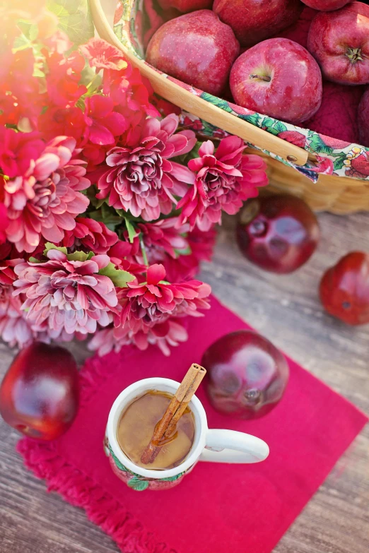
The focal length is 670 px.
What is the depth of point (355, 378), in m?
0.678
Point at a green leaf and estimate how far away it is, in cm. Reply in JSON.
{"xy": [116, 275], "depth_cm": 50.1}
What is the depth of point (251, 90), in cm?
56.1
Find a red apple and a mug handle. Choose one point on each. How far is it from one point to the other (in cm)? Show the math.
Red apple: pixel (195, 50), depth ≈ 56.9 cm
Mug handle: pixel (233, 447), depth ≈ 52.3 cm
Gap in the image plane ≈ 32.7 cm
Depth gap = 56.9 - 52.3 = 4.6 cm
Straight-line distance = √(gap in the image plane² + depth gap²) = √(32.7² + 4.6²) = 33.0 cm
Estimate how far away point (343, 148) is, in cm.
54.1
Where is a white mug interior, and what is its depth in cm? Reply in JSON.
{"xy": [138, 393], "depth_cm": 54.6}
